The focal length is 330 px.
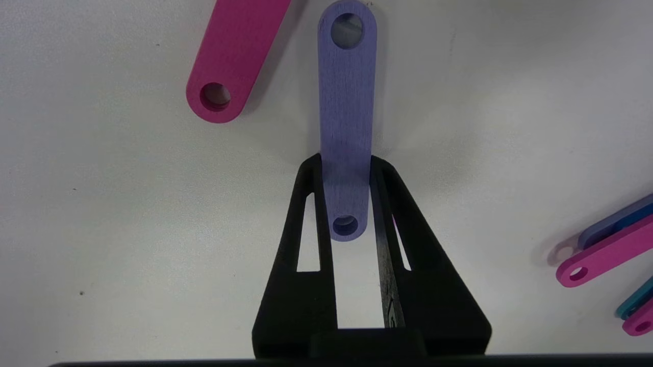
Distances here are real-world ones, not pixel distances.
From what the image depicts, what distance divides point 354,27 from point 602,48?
0.318 ft

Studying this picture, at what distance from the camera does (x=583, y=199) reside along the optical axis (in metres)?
0.155

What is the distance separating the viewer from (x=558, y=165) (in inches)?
5.65

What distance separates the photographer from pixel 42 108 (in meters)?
0.103

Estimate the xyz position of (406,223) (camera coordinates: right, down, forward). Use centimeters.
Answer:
(2.4, 1.2, 9.5)

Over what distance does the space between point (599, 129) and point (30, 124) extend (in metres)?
0.213

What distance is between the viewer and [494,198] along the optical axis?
0.147m

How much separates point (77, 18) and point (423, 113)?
114mm

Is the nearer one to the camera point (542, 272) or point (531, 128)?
point (531, 128)

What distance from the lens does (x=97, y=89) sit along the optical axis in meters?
0.102

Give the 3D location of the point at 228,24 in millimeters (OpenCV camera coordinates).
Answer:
(-27, -45, 95)

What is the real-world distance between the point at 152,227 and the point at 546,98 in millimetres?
162

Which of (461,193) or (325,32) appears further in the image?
(461,193)

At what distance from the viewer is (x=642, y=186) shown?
15.7 cm

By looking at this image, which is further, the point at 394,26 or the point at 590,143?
the point at 590,143

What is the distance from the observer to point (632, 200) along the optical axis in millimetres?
161

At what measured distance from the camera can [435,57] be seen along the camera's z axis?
0.372ft
